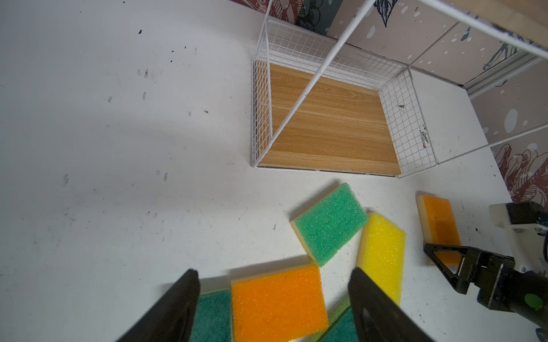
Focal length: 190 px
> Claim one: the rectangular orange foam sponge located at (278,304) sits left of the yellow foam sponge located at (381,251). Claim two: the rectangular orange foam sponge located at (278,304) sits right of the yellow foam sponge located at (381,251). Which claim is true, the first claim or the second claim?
The first claim.
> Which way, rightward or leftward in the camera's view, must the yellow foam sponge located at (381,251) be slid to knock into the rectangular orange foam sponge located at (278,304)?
Leftward.
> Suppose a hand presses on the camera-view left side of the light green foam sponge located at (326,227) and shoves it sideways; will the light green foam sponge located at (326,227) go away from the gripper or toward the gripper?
Away from the gripper.
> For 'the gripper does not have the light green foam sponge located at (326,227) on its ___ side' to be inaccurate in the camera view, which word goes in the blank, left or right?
Right.
